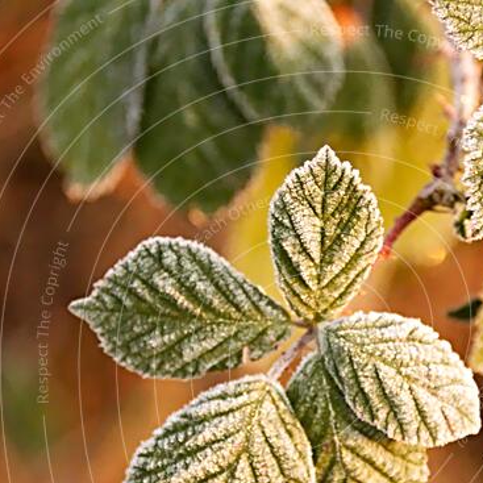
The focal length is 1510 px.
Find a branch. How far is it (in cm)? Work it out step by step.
Pixel: (452, 152)
Opposite edges: (383, 259), (475, 59)
Span in pixels = sqrt((475 - 383)^2 + (259 - 59)^2) = 220 px
True span ≈ 4.3 cm
Depth = focal length * true span / span in pixels = 1510 * 4.3 / 220 = 29.5 cm
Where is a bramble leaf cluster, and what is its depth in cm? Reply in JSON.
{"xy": [261, 428], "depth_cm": 26.8}
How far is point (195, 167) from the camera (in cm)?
34.5
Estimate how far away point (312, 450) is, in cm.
27.3
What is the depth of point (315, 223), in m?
0.263
